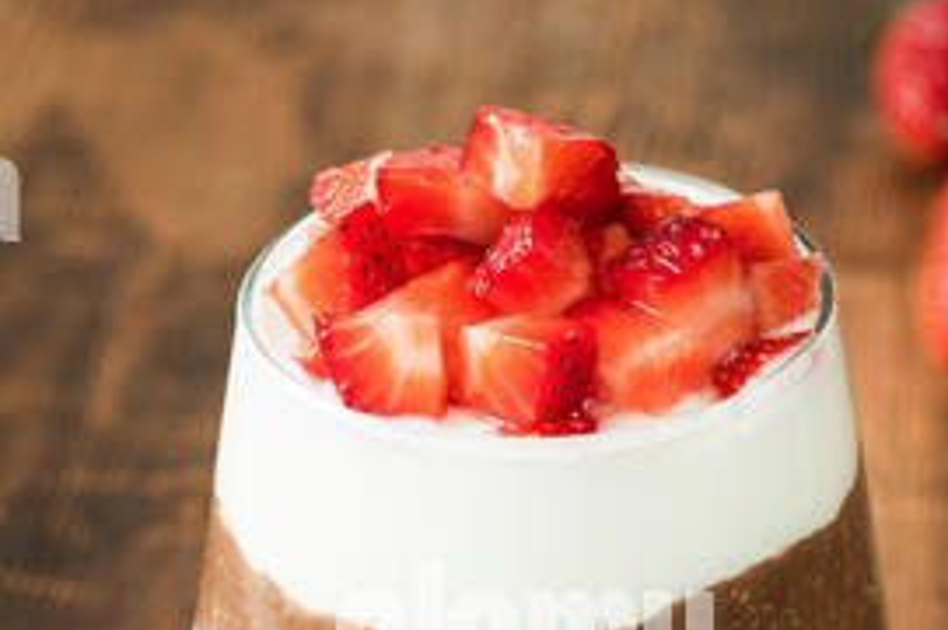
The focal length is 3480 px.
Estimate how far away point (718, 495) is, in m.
0.37
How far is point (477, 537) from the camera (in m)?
0.36
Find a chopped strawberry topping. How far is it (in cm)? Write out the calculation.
Pixel: (533, 285)
Endpoints: (281, 278), (813, 292)
Apparent size = √((813 - 281)² + (292 - 278)²) = 532 px
True size ≈ 5.7 cm
Distance = focal length × true size / apparent size = 3480 × 5.7 / 532 = 37.3 cm
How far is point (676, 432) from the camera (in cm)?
36.2
